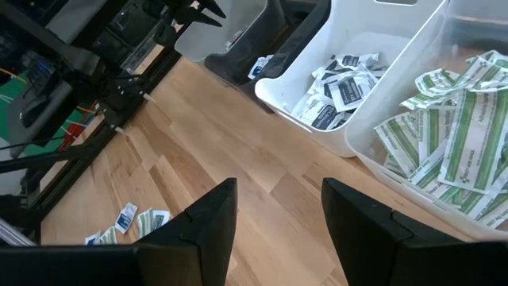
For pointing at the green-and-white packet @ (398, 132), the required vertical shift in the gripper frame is down.
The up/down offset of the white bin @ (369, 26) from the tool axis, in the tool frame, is 8cm up.
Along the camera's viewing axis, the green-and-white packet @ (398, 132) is 25cm out.
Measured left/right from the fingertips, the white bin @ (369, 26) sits 14cm right.
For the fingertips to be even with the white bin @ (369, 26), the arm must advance 30cm.
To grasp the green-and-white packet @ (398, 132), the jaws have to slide right.
